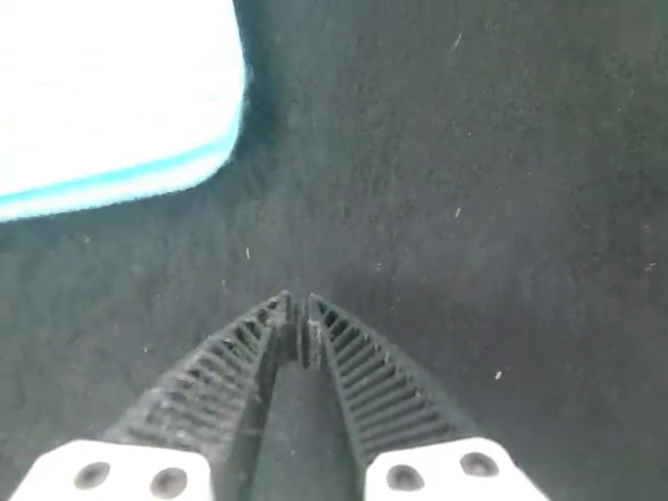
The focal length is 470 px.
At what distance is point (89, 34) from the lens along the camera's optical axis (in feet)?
0.504

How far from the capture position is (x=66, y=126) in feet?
0.488

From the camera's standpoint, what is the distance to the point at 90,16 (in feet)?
0.506

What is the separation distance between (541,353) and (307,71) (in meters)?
0.114

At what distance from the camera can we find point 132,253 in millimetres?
145

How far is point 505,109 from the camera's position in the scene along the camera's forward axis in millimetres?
154

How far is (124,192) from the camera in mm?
147

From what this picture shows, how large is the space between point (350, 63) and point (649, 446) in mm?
148

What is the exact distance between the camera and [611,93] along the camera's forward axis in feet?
0.508

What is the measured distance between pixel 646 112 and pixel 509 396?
4.01 inches

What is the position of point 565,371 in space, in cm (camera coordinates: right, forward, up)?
(7.1, 14.2, -3.8)

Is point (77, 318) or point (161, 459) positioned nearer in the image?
point (161, 459)

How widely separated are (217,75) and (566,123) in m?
0.113

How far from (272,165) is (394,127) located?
0.041 meters

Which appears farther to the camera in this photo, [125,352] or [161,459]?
[125,352]

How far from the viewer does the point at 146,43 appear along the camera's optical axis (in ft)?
0.502

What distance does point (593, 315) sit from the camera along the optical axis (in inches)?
5.72

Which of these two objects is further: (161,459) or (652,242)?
(652,242)

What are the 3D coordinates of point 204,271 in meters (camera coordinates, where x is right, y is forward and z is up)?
(-0.037, 0.145, -0.008)

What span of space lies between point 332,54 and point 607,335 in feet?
0.402

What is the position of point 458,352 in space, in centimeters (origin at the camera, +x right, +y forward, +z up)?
(4.0, 14.3, -3.2)
